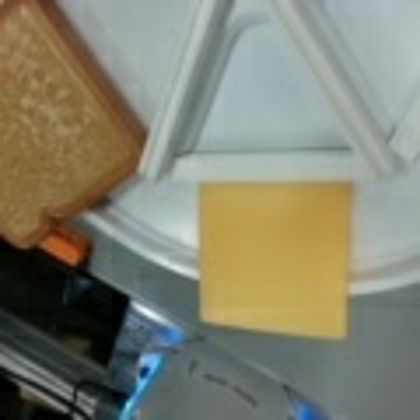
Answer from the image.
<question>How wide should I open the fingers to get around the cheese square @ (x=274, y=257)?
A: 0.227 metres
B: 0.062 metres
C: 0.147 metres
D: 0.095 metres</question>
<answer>B</answer>
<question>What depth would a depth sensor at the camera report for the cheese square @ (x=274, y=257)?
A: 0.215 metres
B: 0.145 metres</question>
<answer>A</answer>
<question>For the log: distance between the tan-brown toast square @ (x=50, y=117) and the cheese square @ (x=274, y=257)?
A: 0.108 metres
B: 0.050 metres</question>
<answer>A</answer>
